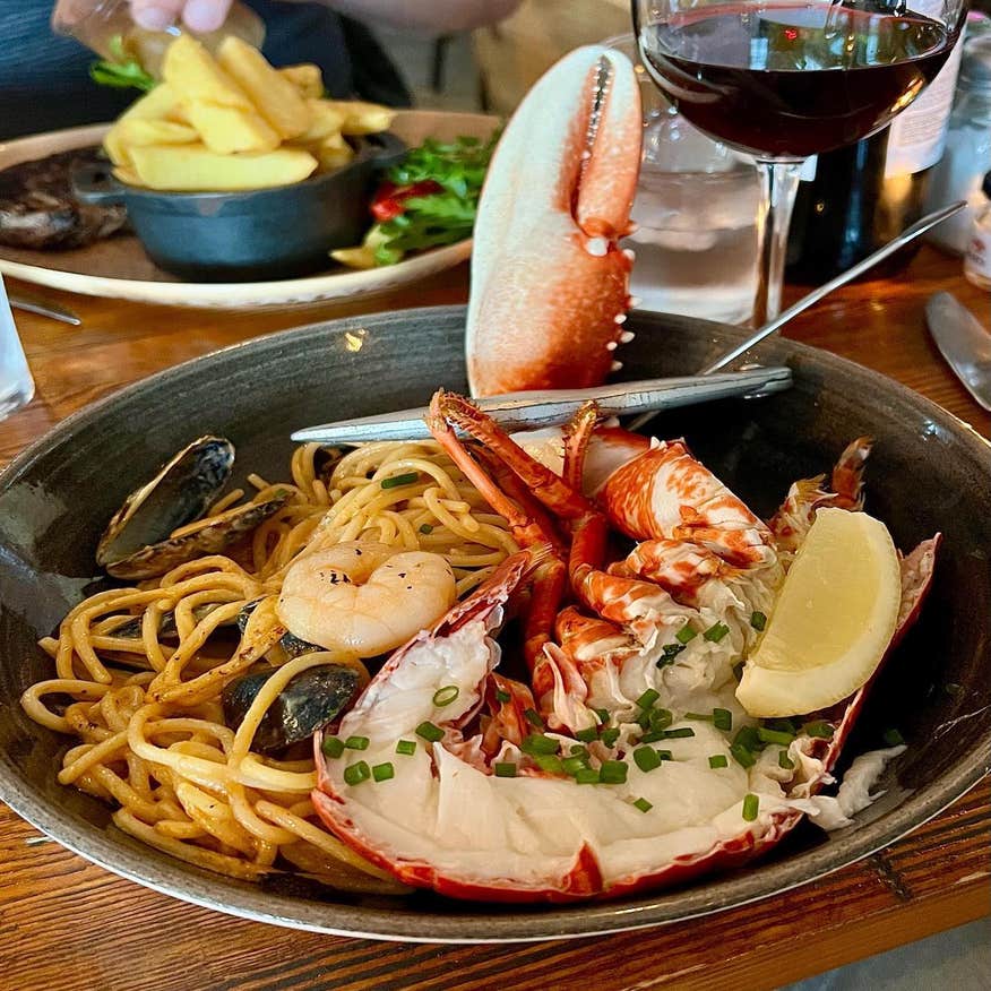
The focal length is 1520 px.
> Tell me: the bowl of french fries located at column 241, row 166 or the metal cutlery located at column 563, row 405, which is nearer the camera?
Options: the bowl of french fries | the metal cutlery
the metal cutlery
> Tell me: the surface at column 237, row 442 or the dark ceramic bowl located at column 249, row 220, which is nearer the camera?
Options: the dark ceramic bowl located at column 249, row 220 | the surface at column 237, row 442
the surface at column 237, row 442
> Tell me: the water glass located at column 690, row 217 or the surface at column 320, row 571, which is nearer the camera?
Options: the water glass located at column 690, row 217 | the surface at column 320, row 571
the surface at column 320, row 571
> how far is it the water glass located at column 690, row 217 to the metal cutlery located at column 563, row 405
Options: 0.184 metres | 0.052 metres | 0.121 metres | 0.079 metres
0.121 metres
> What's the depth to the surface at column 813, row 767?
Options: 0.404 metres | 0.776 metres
0.404 metres
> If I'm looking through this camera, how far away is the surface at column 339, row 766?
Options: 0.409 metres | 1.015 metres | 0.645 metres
0.409 metres
